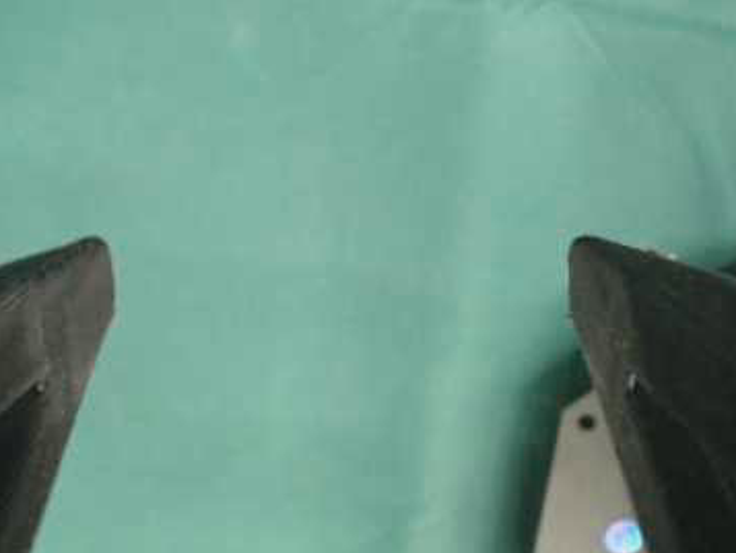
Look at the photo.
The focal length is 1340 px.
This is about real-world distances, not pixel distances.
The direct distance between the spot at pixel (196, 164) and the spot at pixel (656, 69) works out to 12.3 cm.
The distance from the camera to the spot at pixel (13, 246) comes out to 36.5 cm.
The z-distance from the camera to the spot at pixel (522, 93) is 34.9 cm.
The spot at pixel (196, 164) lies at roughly 35.7 cm from the camera.
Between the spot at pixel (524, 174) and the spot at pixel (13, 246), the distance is 14.0 cm.
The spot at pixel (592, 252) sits 15.7 cm from the camera.
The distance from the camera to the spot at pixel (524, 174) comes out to 35.7 cm.
